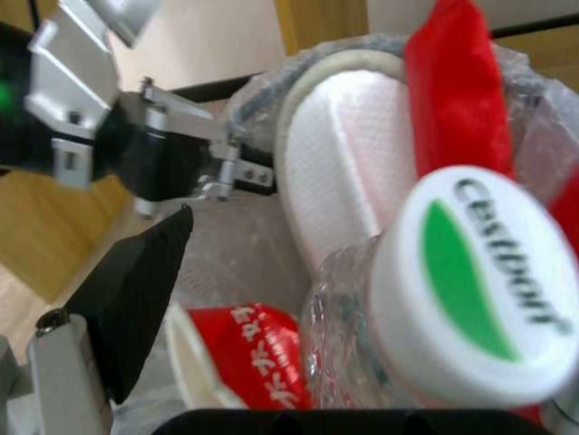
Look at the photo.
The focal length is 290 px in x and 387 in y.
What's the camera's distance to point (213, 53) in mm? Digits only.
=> 915
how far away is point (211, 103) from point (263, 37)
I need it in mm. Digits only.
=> 251
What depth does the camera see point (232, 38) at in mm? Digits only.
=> 866
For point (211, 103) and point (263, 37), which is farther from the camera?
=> point (211, 103)
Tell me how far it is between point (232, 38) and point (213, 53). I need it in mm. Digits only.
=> 85
